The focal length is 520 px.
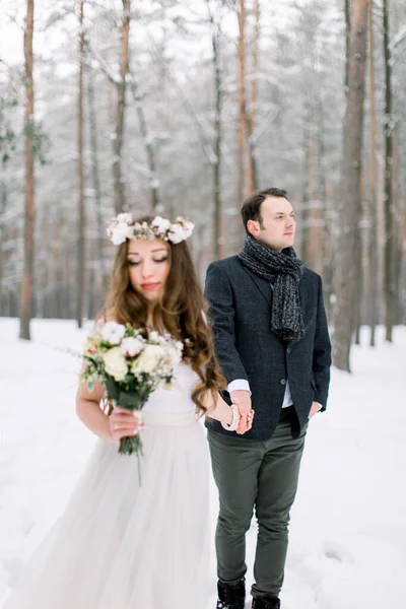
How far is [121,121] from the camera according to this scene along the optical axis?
40.1 ft

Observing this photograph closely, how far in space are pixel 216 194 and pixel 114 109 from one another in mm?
6907

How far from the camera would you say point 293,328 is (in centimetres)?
262

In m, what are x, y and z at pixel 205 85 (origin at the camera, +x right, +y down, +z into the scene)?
(0.10, -8.72, 20.66)

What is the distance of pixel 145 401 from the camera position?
6.53ft

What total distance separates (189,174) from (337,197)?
6.74m

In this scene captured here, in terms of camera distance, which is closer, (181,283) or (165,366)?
(165,366)

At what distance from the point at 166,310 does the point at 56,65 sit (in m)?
14.5

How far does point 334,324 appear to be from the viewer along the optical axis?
9.45 m

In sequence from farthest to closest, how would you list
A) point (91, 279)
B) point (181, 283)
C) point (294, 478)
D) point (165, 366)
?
1. point (91, 279)
2. point (294, 478)
3. point (181, 283)
4. point (165, 366)

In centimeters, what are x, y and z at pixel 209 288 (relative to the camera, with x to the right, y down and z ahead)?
(4, -8, 276)

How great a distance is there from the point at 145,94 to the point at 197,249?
16.4 m

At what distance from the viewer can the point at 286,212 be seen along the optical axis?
279 cm

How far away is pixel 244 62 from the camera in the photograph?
13805 millimetres

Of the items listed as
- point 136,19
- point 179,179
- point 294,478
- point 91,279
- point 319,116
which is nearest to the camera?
point 294,478

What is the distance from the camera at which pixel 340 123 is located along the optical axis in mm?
20250

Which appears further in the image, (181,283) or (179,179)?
(179,179)

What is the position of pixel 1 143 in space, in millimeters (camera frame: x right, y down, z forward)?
(-3875, -3094, 9961)

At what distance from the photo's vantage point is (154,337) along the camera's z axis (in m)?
1.97

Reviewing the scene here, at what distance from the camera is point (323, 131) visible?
1969 cm

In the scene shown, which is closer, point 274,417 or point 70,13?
point 274,417

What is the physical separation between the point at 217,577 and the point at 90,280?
3010 centimetres

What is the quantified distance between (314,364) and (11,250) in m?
31.3
